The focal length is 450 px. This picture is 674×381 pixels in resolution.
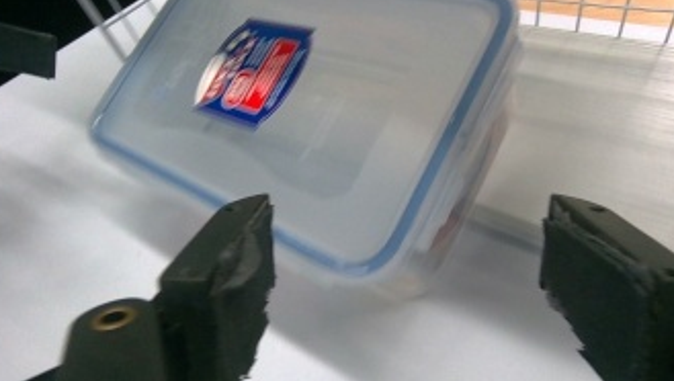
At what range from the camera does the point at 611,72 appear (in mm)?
238

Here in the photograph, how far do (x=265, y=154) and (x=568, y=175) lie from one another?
0.138 metres

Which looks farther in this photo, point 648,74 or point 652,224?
point 648,74

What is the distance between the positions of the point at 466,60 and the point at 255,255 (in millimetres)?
107

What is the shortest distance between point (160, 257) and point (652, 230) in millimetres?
241

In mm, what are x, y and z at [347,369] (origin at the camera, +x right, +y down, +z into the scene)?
(4, 74, 183)

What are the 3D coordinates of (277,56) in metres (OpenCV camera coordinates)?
(-0.025, -0.057, 0.193)

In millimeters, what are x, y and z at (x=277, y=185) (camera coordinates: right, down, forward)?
(-22, -2, 167)

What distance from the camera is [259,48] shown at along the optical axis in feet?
0.656

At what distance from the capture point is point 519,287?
0.185 metres

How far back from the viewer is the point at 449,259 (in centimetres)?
20.4

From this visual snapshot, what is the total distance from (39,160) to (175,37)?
0.600 feet

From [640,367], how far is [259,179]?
5.33 inches

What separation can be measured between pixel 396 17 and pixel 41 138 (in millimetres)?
319

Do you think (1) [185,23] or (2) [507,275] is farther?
(1) [185,23]

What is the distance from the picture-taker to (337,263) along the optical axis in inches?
5.60

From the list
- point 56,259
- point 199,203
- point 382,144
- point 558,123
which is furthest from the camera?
point 56,259

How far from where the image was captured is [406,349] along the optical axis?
7.15 inches

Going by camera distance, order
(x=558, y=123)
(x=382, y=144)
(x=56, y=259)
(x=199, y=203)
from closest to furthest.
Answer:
(x=382, y=144) → (x=199, y=203) → (x=558, y=123) → (x=56, y=259)

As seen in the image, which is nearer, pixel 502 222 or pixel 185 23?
pixel 502 222

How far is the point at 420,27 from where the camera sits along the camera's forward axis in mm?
165

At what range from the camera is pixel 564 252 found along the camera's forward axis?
8.9 centimetres

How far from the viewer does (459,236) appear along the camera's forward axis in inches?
8.26
